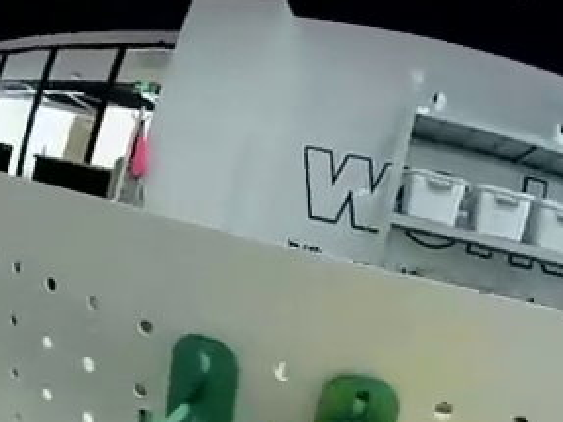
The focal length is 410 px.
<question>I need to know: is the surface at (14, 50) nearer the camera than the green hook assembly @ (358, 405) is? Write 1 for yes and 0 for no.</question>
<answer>0</answer>
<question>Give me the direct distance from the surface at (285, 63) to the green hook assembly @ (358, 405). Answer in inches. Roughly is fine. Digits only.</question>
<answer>109</answer>
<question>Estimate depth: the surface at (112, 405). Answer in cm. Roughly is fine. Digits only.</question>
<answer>14</answer>
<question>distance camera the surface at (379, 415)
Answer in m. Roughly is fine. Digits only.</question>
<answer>0.11</answer>
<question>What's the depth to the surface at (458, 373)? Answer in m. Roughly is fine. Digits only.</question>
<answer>0.11</answer>
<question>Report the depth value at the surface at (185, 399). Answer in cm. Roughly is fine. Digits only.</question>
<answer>13</answer>
